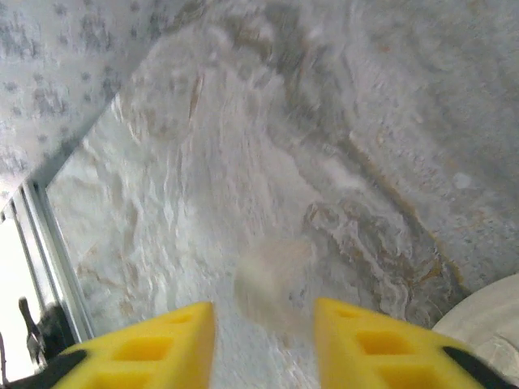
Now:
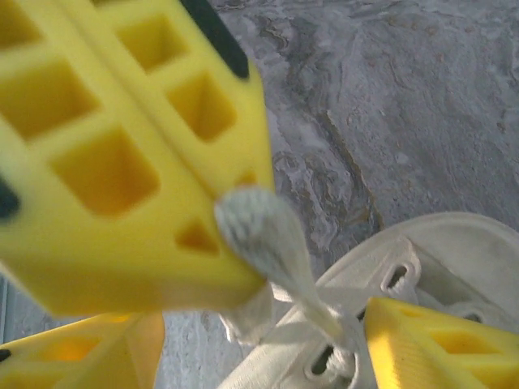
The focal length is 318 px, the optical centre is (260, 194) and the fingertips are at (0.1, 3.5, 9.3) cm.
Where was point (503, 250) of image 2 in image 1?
out of view
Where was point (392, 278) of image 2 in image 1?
out of view
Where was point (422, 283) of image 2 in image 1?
out of view
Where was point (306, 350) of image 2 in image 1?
out of view
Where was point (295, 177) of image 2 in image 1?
[339, 234]
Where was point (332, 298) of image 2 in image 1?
out of view
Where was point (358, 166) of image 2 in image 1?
[409, 204]
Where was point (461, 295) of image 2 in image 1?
out of view
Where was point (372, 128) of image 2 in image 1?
[413, 145]
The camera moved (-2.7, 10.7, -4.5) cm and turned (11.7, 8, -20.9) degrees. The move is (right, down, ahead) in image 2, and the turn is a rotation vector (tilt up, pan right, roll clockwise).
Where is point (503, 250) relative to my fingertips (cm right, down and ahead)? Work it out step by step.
Match in image 1: out of view, so can't triangulate
Depth: about 16.3 cm
Right of the camera: about 12.7 cm
Down from the camera: about 2.9 cm
Offset = (right, down, depth) - fingertips = (12.7, 2.9, 16.3) - (0.1, 3.5, 9.3) = (12.6, -0.6, 7.0) cm
Is that point where the fingertips would close? no
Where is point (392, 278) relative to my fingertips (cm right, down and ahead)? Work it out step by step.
Match in image 1: out of view, so can't triangulate
Depth: about 17.4 cm
Right of the camera = (x - centre x) * depth / focal length = (392 - 260) * 17.4 / 318 = 7.2 cm
Down from the camera = (y - centre y) * depth / focal length = (278 - 194) * 17.4 / 318 = 4.6 cm
Offset = (right, down, depth) - fingertips = (7.2, 4.6, 17.4) - (0.1, 3.5, 9.3) = (7.1, 1.1, 8.1) cm
Is that point where the fingertips would close? no
